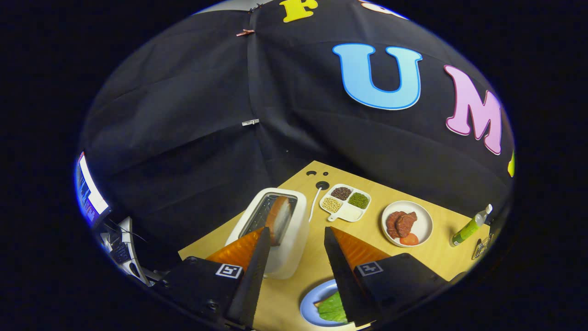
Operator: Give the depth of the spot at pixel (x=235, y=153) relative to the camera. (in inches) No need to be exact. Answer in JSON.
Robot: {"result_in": 32}
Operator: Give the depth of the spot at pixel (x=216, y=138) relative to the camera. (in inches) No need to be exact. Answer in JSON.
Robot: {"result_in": 27}
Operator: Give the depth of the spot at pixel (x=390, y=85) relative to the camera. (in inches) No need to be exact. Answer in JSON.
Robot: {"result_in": 14}
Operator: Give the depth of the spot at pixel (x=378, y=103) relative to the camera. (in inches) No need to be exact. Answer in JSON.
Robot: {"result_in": 17}
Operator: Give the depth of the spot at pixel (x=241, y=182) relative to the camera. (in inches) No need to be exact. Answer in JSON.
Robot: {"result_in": 35}
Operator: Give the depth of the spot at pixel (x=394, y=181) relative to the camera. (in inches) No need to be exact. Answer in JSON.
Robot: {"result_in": 22}
